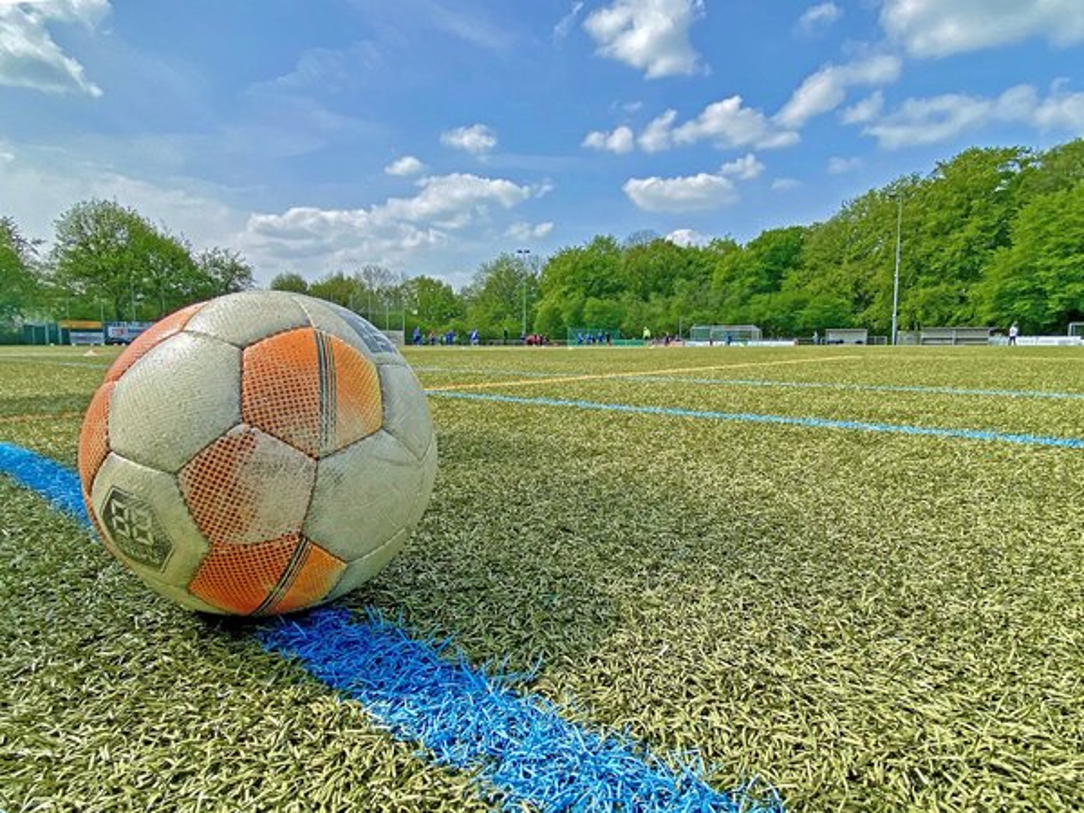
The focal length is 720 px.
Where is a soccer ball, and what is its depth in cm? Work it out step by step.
Position in the image: (257, 454)
Opposite edges: (84, 483), (430, 425)
Size in pixels = sqrt((430 - 84)^2 + (483 - 425)^2) = 351 px
Real size: about 22.0 cm
Distance = focal length * real size / size in pixels = 720 * 22.0 / 351 = 45.1 cm
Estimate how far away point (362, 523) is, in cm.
45.8
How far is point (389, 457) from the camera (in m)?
0.46
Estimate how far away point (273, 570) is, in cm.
45.2
